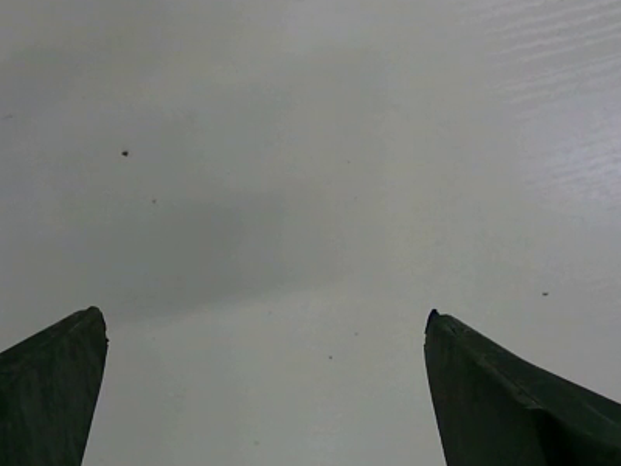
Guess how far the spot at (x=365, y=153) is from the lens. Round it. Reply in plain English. 25 cm or so.
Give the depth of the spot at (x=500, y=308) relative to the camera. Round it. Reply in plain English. 28 cm or so.
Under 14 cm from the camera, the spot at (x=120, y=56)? no
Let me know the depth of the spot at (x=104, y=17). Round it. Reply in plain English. I'd estimate 23 cm.
